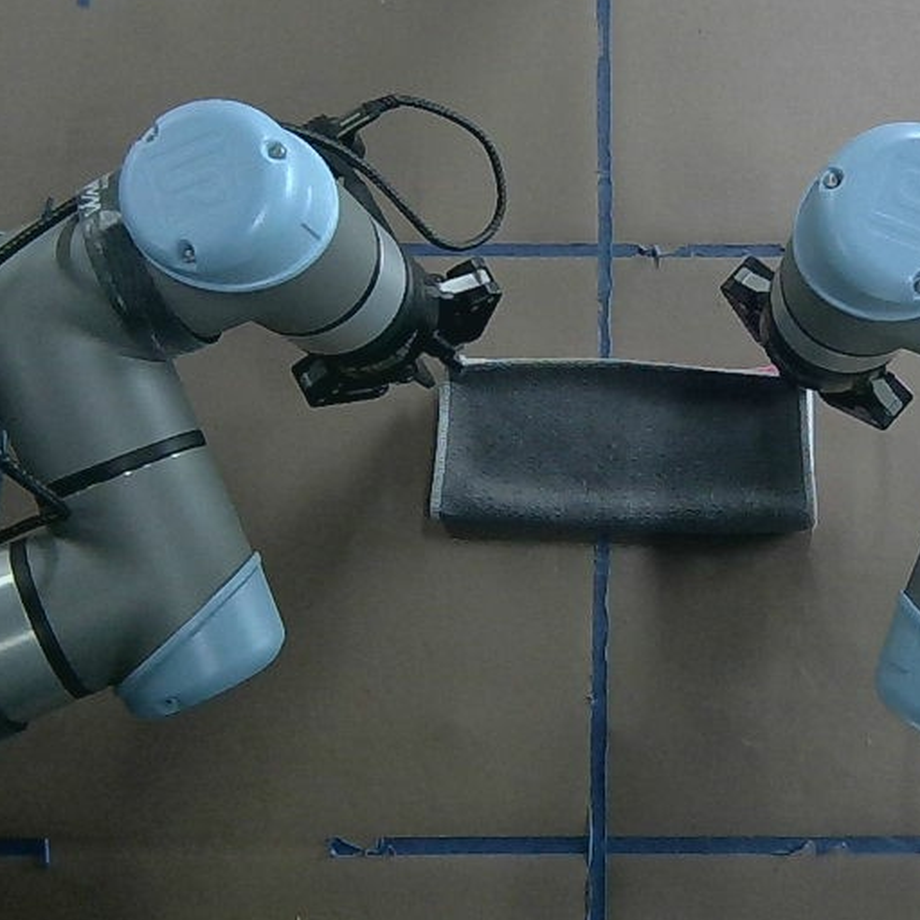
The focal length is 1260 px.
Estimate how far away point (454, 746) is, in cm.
77.7
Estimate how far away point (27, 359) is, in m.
0.521
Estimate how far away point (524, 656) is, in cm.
79.6
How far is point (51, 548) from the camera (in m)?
0.533
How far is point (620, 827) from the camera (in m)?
0.760
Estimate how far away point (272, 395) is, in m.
0.857
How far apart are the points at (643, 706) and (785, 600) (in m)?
0.114
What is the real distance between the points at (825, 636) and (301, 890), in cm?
35.2
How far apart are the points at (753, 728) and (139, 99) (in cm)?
63.4
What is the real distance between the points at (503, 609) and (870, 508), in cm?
24.9
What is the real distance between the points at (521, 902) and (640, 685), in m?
0.145
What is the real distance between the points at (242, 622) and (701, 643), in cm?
33.6
